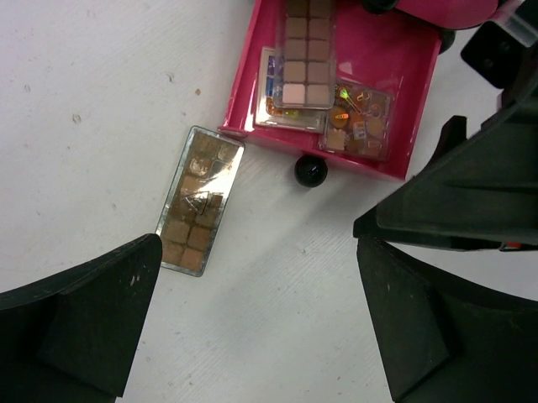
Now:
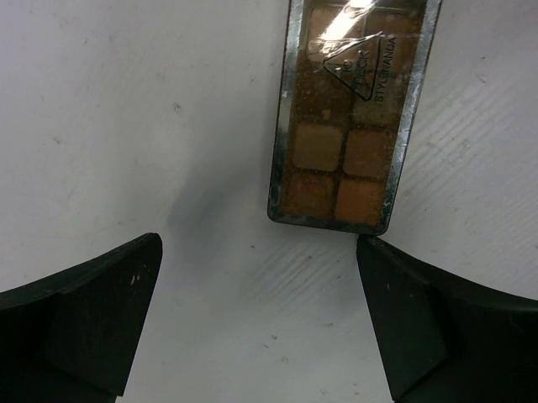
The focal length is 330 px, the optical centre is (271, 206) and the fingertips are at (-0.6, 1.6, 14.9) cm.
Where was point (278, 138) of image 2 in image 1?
[160, 222]
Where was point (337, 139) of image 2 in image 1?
[186, 229]
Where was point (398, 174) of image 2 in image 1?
[210, 248]
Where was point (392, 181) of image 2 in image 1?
[207, 251]
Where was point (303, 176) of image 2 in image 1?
[168, 244]
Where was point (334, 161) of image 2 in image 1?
[184, 238]
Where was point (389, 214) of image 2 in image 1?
[204, 267]
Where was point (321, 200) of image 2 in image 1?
[175, 256]
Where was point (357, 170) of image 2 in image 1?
[193, 244]
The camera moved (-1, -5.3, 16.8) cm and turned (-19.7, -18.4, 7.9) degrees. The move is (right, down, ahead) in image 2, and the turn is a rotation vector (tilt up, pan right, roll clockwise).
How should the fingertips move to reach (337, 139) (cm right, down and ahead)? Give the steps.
Match in image 1: (186, 229)
Lens distortion: small
Corrected for the turn = (186, 229) rotated by (19.7, 18.4, -7.9) degrees = (290, 118)
Disparity in x = 290 - 337 = -47 px
Pixels from centre = 290 - 271 = 19 px
Depth = (focal length · move right - pixels from centre · move ahead) / disparity = (330 · (-1) - 19 · 16.8) / (-47) = (-330 - 319.2) / (-47) = -649.2 / (-47) = 13.8 cm
Right of the camera = (x - centre x) · depth / focal length = (337 - 271) · 13.8 / 330 = 2.8 cm
Down from the camera = (y - centre y) · depth / focal length = (139 - 206) · 13.8 / 330 = -2.8 cm
Offset = (right, down, depth) - fingertips = (2.8, -2.8, 13.8) - (-0.6, 1.6, 14.9) = (3.4, -4.4, -1.1) cm
If I closed now, would that point be between the fingertips? no
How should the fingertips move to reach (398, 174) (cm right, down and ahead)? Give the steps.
Match in image 1: (210, 248)
Lens distortion: small
Corrected for the turn = (210, 248) rotated by (19.7, 18.4, -7.9) degrees = (316, 133)
Disparity in x = 316 - 398 = -82 px
Pixels from centre = 316 - 271 = 45 px
Depth = (focal length · move right - pixels from centre · move ahead) / disparity = (330 · (-1) - 45 · 16.8) / (-82) = (-330 - 756) / (-82) = -1086 / (-82) = 13.2 cm
Right of the camera = (x - centre x) · depth / focal length = (398 - 271) · 13.2 / 330 = 5.1 cm
Down from the camera = (y - centre y) · depth / focal length = (174 - 206) · 13.2 / 330 = -1.3 cm
Offset = (right, down, depth) - fingertips = (5.1, -1.3, 13.2) - (-0.6, 1.6, 14.9) = (5.7, -2.9, -1.7) cm
If I closed now, would that point be between the fingertips? no
